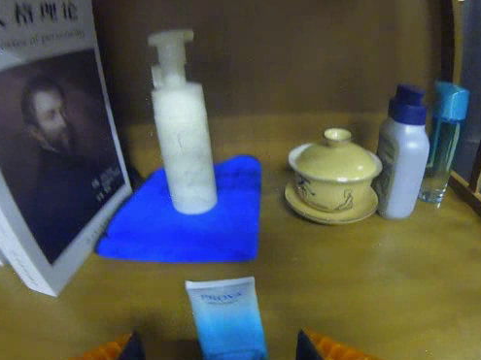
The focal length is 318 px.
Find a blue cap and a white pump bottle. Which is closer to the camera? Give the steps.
Blue cap: at (408, 109), depth ≈ 20.9 cm
White pump bottle: at (183, 125), depth ≈ 23.9 cm
Depths: 20.9 < 23.9
Closer: blue cap
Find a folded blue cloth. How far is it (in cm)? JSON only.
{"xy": [186, 218], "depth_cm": 27.0}
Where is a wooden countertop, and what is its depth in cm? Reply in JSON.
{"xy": [422, 301], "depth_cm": 18.4}
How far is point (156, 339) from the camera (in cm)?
18.9
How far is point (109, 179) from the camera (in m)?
0.299
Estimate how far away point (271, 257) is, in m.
0.249
